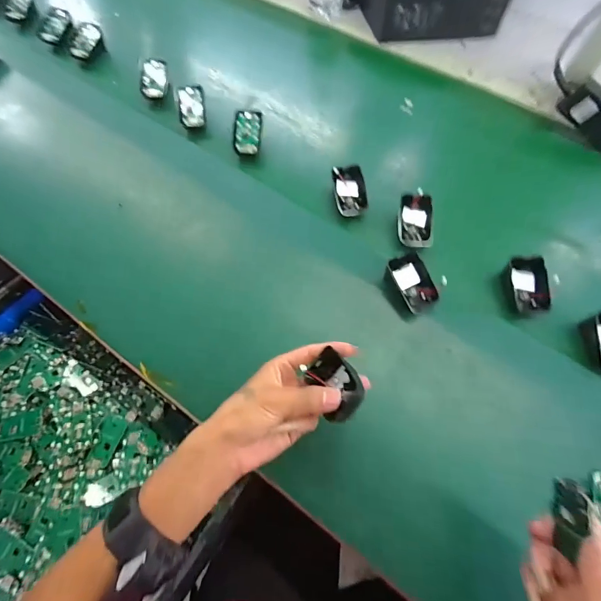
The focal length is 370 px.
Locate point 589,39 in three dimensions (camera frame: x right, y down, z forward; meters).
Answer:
(0.408, -0.371, 0.514)

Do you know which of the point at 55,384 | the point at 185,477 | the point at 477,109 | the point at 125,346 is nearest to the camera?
the point at 185,477

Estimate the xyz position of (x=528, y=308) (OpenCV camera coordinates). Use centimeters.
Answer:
(27.8, 0.8, 46.1)

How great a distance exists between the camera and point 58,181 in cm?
53.7

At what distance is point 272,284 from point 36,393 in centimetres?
35.5

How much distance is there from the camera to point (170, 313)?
0.50 meters

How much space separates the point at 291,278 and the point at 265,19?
63.7cm

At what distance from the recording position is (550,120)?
637 millimetres

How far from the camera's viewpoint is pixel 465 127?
78.0cm

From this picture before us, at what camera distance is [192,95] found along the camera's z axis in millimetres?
574

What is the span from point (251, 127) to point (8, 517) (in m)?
0.61

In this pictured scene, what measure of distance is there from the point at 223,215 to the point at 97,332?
0.746 ft

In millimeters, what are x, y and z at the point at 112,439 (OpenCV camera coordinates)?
(-244, 179, 490)

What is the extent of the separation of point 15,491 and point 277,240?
0.47 metres

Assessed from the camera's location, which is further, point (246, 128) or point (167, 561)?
point (246, 128)

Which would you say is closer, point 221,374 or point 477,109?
point 221,374

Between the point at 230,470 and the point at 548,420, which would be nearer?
the point at 230,470

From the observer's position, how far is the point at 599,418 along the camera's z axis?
40.9 cm

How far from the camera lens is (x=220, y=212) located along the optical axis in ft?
1.76

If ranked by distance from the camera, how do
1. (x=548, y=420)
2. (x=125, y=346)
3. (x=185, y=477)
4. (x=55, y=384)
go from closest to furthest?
(x=185, y=477)
(x=548, y=420)
(x=125, y=346)
(x=55, y=384)

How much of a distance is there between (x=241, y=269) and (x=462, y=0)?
0.63 meters

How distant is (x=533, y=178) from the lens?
71.2 cm

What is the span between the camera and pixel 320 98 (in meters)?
0.88
